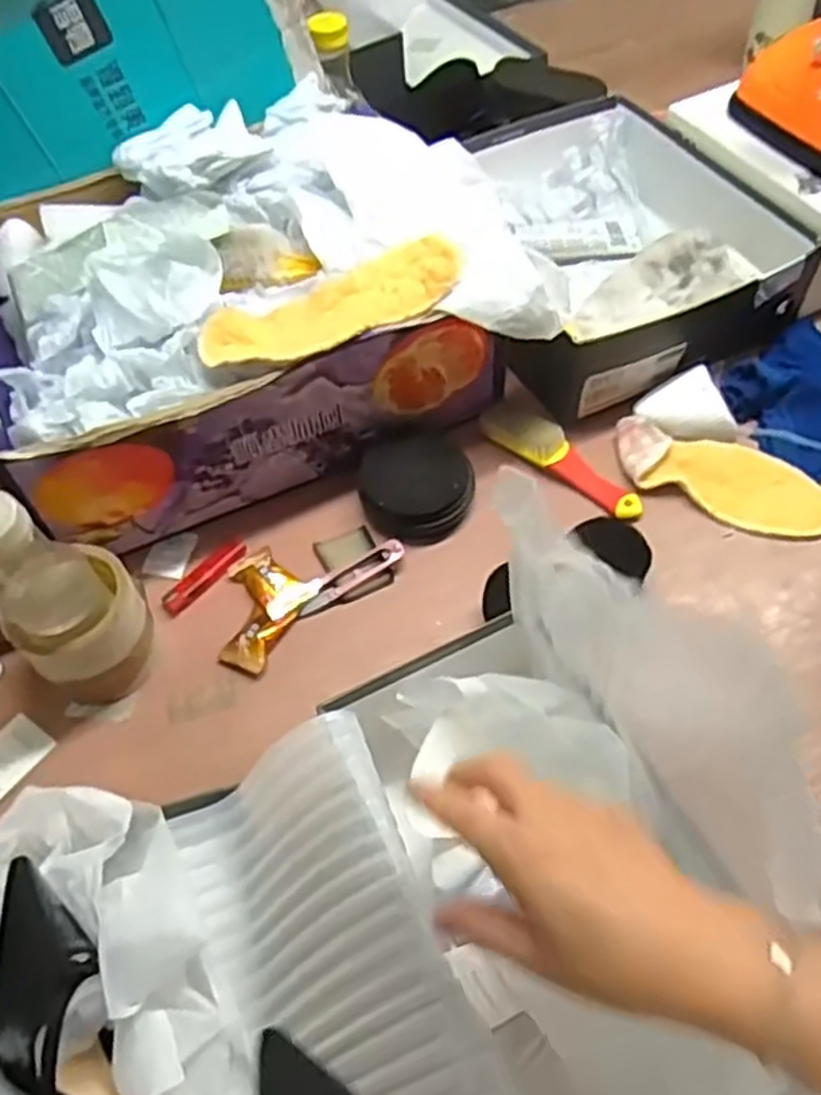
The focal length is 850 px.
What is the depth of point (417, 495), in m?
0.667
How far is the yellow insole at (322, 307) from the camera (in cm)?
62.1
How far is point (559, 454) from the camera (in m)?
0.696
